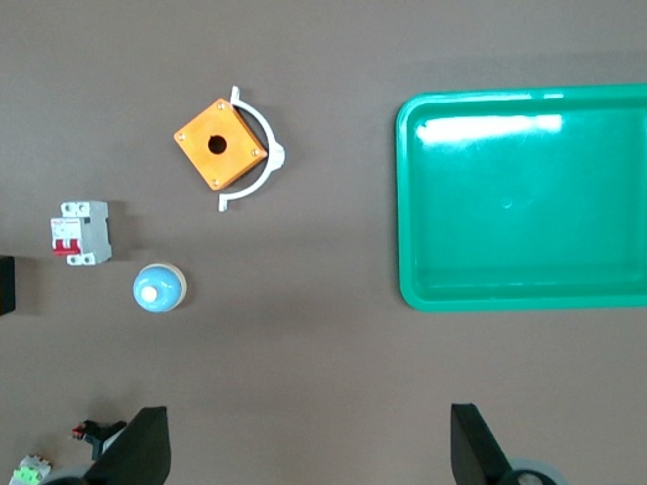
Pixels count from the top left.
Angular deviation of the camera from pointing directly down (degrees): 10
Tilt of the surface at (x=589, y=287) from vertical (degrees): 43
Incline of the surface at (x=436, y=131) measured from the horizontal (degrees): 0
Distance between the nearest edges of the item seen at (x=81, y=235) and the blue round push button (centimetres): 4.5
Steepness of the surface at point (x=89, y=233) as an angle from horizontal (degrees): 84
